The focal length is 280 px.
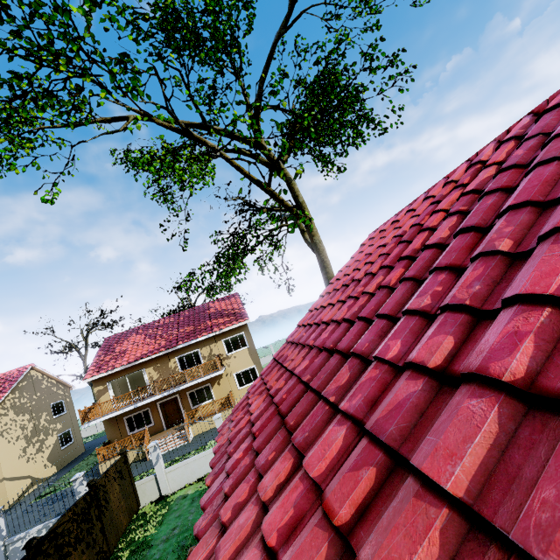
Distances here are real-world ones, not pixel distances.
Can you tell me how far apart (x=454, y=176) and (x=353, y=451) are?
4457 mm

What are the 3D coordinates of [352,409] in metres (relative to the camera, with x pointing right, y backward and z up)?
(0.54, -2.09, -0.96)

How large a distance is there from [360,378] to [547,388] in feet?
4.45

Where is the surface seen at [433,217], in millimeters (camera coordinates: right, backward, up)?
(2032, -3705, 828)

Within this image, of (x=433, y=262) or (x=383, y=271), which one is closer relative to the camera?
(x=433, y=262)

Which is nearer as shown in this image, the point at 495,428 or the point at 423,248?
the point at 495,428

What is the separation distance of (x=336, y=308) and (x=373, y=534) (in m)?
3.72

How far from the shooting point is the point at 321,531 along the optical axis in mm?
1512

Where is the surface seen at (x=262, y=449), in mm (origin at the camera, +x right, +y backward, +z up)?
(-200, -3275, -1981)

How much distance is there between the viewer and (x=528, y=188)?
6.96 feet

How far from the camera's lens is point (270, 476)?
2.44 m

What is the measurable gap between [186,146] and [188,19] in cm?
680

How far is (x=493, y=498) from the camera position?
3.31ft

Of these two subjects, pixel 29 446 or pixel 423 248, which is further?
pixel 29 446

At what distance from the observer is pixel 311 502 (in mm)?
1876

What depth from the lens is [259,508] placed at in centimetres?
231

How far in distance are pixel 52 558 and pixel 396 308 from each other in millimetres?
11501

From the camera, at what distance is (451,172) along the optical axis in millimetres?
4918

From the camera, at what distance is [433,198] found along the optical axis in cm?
485

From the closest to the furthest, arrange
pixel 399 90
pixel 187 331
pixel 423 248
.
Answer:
pixel 423 248, pixel 399 90, pixel 187 331

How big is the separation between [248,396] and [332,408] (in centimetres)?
438

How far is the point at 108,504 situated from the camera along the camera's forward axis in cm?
1061

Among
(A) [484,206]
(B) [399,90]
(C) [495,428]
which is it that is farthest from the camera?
(B) [399,90]
